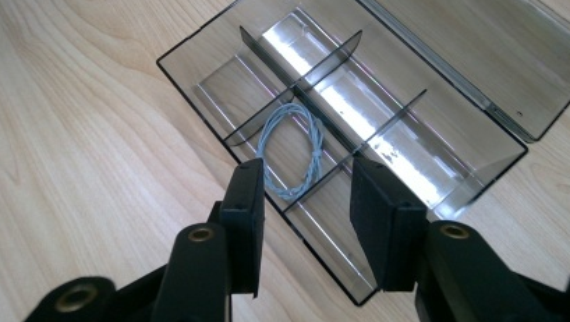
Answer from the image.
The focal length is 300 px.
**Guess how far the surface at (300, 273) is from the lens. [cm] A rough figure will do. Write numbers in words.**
Nineteen centimetres.

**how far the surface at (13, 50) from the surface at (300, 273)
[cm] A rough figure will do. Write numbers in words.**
Twenty-nine centimetres.

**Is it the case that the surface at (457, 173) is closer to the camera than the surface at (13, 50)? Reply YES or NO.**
YES.

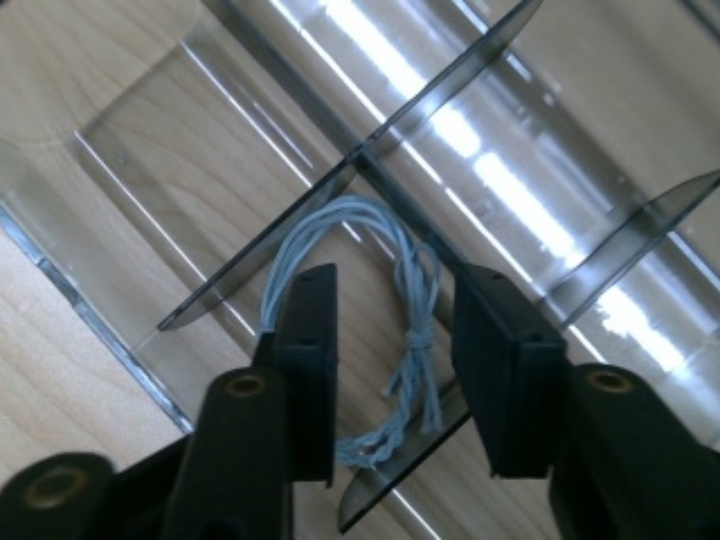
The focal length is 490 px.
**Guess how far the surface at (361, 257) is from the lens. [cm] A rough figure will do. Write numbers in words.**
Thirteen centimetres.

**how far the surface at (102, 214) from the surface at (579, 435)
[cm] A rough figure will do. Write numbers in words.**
Twelve centimetres.

